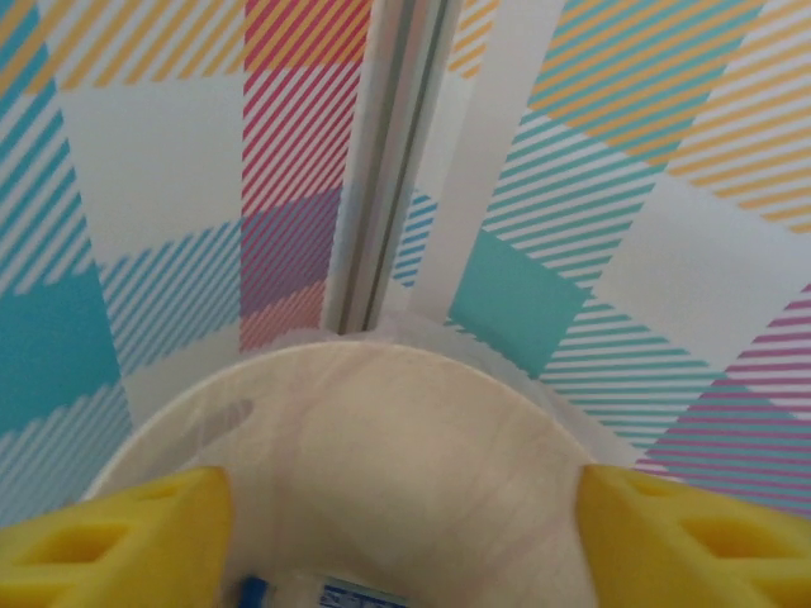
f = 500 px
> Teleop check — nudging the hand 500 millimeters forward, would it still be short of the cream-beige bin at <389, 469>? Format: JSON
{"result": false}
